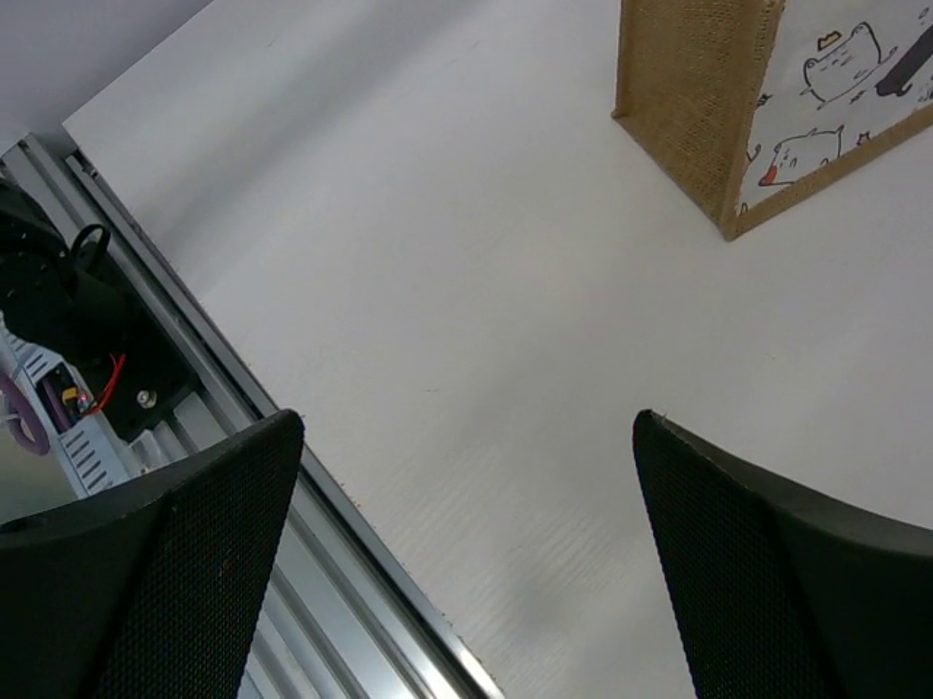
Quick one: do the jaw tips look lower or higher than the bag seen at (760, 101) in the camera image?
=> lower
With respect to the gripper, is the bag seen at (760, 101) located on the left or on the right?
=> right
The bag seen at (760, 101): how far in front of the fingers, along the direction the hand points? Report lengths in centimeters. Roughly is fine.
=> 20 cm
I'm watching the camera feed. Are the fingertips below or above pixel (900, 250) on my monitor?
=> below
